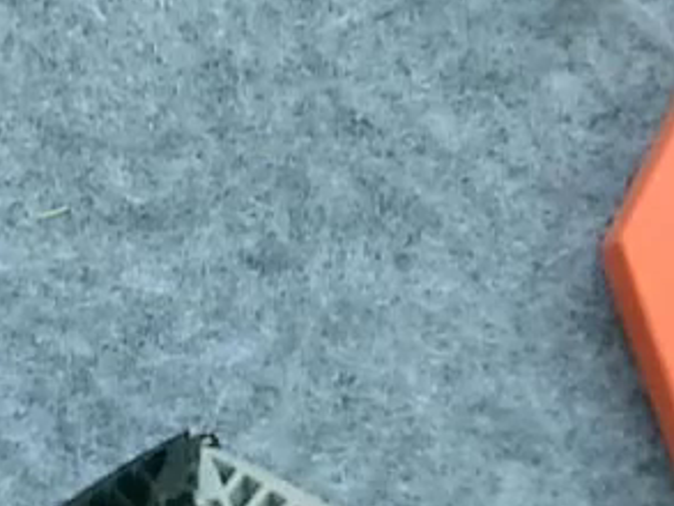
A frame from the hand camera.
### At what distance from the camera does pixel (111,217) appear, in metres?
0.136

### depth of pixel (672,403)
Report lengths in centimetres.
12.6

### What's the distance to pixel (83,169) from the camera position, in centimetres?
13.7

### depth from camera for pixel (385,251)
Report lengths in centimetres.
13.6

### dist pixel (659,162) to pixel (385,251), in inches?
1.4

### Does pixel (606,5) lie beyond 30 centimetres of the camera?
No

